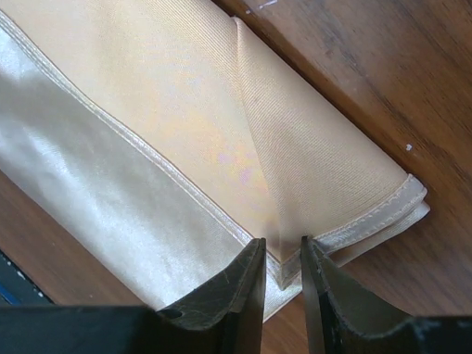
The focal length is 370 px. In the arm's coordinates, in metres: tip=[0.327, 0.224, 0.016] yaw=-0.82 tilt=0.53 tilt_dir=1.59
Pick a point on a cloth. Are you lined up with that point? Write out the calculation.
Cloth: at (140, 112)
Spot straight below the gripper: (285, 243)
Error right in the image ≈ -0.071 m
Error up in the image ≈ 0.046 m
Image right, in the arm's axes = (cos(yaw), sin(yaw)) = (cos(-0.82), sin(-0.82)) = (0.682, -0.731)
Image up, in the arm's axes = (-sin(yaw), cos(yaw)) = (0.731, 0.682)
Move = error right · image right + error up · image up = -0.071 · (0.682, -0.731) + 0.046 · (0.731, 0.682) = (-0.015, 0.083) m
New position = tip + move = (0.327, 0.224) + (-0.015, 0.083) = (0.312, 0.307) m
Length of the move = √((-0.015)² + 0.083²) = 0.084 m
Lined up (within 0.02 m)? 0.084 ≥ 0.02, so no
